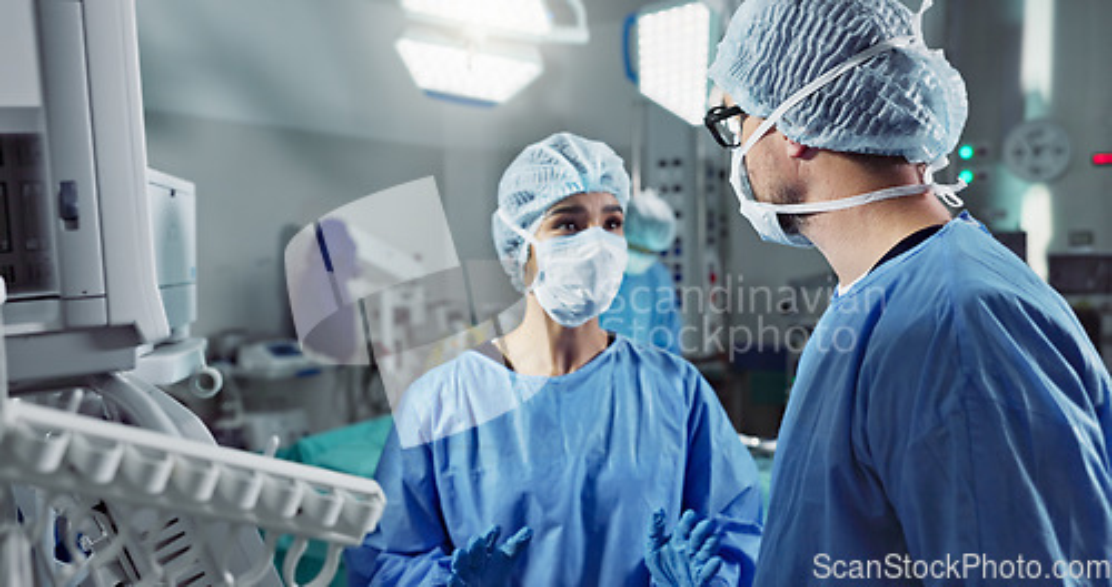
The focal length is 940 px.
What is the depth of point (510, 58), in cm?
178.4
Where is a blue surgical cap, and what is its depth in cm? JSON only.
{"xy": [550, 187], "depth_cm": 141.2}
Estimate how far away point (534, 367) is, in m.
1.419
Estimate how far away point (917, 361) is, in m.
0.898
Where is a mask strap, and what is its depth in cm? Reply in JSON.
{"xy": [821, 83], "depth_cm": 103.6}
